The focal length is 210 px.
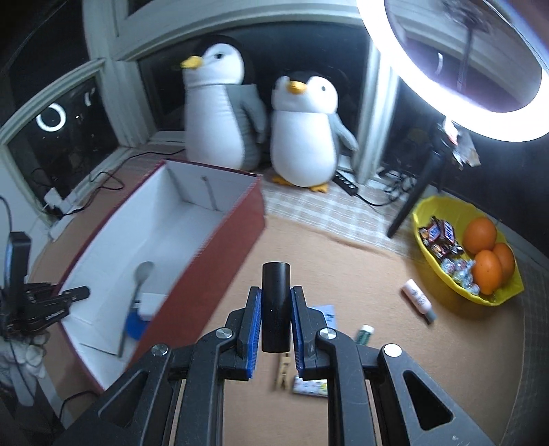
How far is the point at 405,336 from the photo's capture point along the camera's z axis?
0.727ft

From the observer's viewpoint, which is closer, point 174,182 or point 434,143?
point 434,143

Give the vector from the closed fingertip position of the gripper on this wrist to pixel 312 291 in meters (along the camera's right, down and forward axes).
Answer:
(0.047, 0.033, 0.143)

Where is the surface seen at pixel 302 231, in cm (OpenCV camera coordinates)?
(4.2, -1.1, 33.1)

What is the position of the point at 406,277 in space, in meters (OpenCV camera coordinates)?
(0.199, 0.059, 0.273)

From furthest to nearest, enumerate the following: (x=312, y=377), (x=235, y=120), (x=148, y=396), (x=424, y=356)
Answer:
1. (x=235, y=120)
2. (x=424, y=356)
3. (x=312, y=377)
4. (x=148, y=396)

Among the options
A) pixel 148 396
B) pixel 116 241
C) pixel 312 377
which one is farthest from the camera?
pixel 116 241

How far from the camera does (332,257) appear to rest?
11.87 inches

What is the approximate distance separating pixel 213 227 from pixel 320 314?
28.2 centimetres

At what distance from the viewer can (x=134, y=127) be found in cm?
52.9

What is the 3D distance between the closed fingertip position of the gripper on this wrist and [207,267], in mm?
109

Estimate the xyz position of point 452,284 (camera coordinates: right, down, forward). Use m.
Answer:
(0.242, 0.063, 0.211)

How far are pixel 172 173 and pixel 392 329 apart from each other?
421 millimetres

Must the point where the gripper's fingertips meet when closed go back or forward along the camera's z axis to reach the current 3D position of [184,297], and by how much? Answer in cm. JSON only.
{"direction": "forward", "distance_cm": 5.8}

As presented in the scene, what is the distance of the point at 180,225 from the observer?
348mm

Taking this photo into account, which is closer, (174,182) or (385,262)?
(385,262)

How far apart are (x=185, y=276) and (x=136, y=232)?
7.87 inches

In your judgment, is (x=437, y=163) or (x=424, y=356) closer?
(x=424, y=356)

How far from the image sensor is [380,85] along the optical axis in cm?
23.6

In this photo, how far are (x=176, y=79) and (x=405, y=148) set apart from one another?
0.590 metres

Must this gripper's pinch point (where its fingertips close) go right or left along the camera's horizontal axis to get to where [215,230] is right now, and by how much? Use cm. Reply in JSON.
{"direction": "left", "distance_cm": 6.1}

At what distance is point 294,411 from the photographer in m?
0.181

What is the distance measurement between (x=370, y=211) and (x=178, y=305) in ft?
1.101

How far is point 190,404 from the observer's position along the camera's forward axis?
0.043 m

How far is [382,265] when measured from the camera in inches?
11.36

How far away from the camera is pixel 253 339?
0.078 metres

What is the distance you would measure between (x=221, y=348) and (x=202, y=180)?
0.291 m
